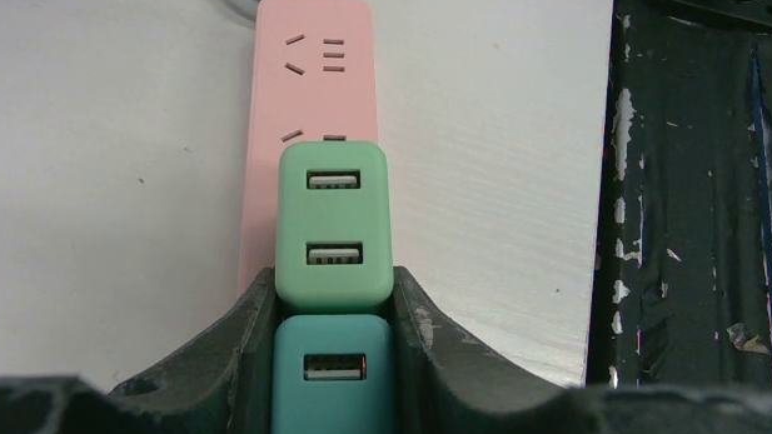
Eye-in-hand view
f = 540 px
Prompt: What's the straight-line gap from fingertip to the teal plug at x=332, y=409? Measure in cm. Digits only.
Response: 5.0

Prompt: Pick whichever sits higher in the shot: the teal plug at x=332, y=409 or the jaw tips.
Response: The jaw tips

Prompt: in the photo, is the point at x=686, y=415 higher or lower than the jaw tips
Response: Lower

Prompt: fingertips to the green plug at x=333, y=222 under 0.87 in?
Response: Nope

